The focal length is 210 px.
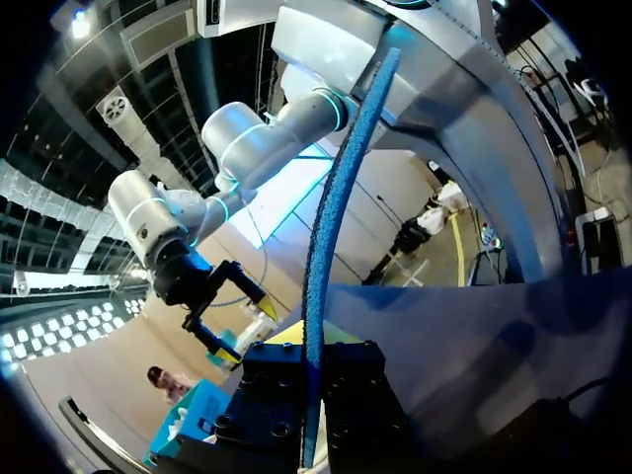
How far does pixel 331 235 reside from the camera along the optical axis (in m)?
0.07

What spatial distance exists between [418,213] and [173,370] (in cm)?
374.5

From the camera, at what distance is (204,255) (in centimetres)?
213.8

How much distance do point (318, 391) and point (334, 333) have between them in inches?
1.18

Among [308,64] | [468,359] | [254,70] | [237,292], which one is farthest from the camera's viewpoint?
[254,70]

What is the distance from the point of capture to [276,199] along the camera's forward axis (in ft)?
5.70

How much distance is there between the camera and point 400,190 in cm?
245.6

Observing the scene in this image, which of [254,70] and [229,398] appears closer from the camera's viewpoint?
[229,398]

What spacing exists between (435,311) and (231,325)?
2356 millimetres

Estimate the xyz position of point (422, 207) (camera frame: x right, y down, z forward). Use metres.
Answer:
(1.435, -0.453, 2.501)

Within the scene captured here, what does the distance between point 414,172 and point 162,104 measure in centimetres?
494.4

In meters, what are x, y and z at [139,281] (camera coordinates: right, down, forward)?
(-5.173, 1.186, 4.492)

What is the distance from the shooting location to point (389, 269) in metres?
2.31

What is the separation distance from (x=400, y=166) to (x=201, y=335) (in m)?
2.80

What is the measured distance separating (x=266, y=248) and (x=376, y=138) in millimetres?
1913

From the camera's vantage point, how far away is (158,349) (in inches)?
72.65

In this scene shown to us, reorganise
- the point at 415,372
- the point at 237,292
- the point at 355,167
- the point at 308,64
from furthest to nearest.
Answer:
the point at 237,292 > the point at 308,64 > the point at 415,372 > the point at 355,167

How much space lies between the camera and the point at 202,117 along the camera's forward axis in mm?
3740

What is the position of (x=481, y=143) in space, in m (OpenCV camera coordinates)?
(0.351, -0.206, 0.297)

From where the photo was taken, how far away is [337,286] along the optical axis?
804 millimetres

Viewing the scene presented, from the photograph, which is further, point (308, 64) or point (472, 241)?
point (472, 241)

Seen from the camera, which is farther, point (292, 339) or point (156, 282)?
point (156, 282)

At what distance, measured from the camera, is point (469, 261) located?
4.136 feet
